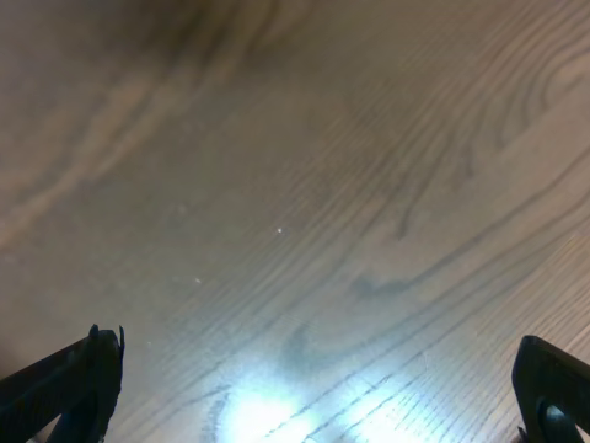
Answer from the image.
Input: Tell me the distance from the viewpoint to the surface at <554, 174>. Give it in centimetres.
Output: roughly 32.0 centimetres
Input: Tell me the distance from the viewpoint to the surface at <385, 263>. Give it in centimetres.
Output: roughly 31.1 centimetres
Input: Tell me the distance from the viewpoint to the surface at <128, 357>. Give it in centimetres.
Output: roughly 29.7 centimetres
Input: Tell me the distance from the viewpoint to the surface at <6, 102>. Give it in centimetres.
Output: roughly 28.2 centimetres
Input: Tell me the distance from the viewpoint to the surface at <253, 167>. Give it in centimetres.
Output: roughly 29.9 centimetres
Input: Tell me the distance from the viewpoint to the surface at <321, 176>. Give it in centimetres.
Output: roughly 30.3 centimetres
